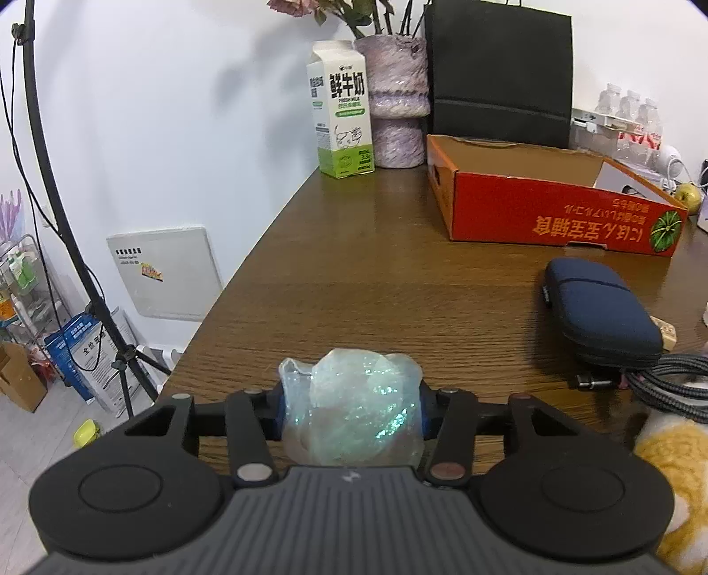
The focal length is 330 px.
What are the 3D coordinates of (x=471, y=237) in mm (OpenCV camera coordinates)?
(115, -56, 305)

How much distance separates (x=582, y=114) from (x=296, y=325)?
24.34 inches

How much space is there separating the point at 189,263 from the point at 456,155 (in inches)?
29.70

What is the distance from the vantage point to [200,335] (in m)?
0.226

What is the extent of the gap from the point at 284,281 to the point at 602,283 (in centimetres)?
24.9

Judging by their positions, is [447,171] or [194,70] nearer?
[447,171]

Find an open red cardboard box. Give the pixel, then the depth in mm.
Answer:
(562, 212), 272 mm

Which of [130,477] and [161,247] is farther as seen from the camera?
[161,247]

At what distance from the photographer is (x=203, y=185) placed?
0.724m

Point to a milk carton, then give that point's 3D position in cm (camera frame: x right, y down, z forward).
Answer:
(343, 109), at (-1.4, -28.3, 44.8)

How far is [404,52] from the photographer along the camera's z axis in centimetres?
41.2

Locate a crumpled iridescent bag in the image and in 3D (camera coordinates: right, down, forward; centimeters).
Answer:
(354,407), at (0.1, 4.0, 11.3)

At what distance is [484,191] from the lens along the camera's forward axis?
0.273m

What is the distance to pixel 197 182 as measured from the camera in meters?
0.720

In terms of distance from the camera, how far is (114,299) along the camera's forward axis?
1018 mm

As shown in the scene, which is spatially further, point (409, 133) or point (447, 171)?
point (409, 133)

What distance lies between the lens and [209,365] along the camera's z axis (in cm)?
20.2

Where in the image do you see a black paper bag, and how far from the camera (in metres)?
[498,71], 0.413 metres

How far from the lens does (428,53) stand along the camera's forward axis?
42.8 cm

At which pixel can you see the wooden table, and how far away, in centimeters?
[376, 283], 26.3 centimeters

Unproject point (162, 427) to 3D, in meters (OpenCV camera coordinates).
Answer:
(-0.056, 0.039, 0.079)

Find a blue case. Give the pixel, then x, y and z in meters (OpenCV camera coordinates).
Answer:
(602, 316), at (0.137, 0.012, 0.143)

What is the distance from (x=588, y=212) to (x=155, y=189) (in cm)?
92.6
